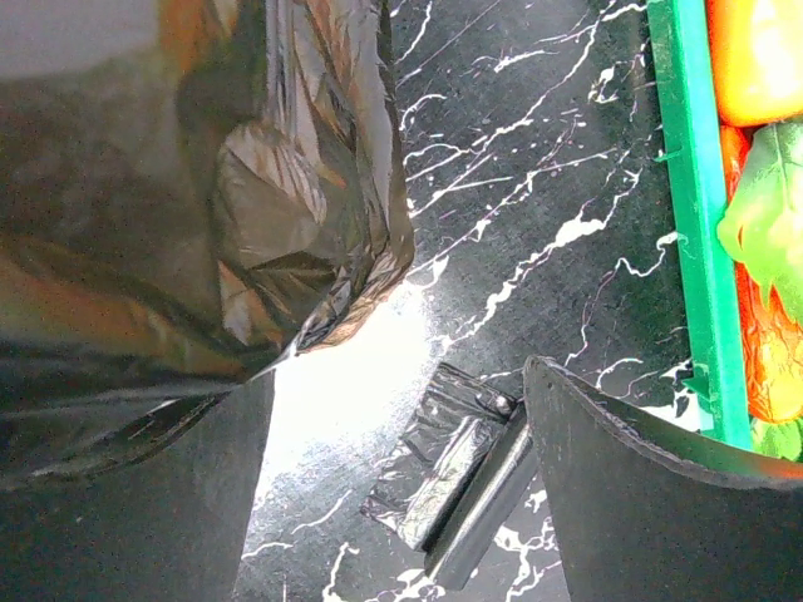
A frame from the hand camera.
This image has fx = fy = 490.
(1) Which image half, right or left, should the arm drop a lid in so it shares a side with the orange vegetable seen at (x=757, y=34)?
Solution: right
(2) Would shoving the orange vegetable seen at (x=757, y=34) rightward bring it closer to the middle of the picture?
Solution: no
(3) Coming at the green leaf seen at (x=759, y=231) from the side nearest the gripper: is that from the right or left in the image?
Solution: left
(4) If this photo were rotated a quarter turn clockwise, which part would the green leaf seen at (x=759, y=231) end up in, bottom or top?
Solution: bottom
